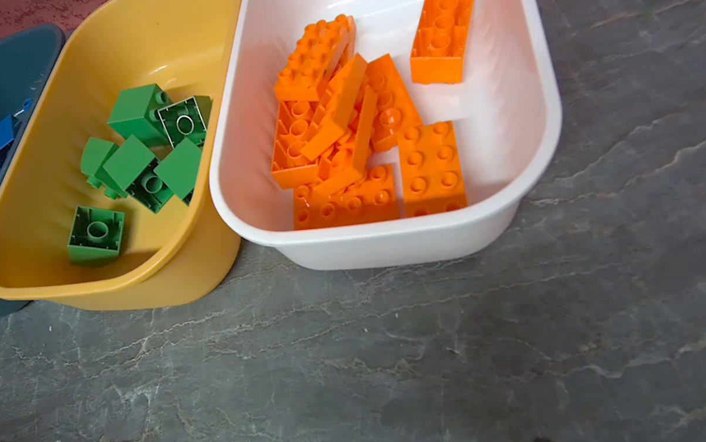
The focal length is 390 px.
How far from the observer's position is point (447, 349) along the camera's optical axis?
19.8cm

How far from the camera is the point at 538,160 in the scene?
6.22 inches

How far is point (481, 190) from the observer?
228 mm

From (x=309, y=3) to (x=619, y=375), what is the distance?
12.03 inches

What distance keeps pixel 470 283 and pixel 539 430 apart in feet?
0.223

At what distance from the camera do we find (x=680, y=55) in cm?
23.7

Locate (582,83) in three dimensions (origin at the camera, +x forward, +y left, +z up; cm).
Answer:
(24.6, -13.4, 7.5)

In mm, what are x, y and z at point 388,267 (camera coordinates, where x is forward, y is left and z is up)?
(224, -19, -25)

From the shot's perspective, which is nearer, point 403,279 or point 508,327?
point 508,327

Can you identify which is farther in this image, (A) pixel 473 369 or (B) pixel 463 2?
(B) pixel 463 2

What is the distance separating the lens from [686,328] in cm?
17.8

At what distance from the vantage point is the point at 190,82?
345mm

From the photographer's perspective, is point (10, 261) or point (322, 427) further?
point (10, 261)

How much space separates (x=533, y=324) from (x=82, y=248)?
282 mm

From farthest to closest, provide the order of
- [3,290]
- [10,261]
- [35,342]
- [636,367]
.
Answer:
[35,342]
[10,261]
[3,290]
[636,367]

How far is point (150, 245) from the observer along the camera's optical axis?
0.275 metres

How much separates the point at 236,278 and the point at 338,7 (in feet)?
0.718

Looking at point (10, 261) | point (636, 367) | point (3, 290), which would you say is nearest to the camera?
point (636, 367)

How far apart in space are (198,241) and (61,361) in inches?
6.08

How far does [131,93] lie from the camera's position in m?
0.307

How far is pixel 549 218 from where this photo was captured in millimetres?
215

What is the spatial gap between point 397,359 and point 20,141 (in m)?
0.291

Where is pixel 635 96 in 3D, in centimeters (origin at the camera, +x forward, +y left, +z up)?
(23.3, -15.5, 6.4)
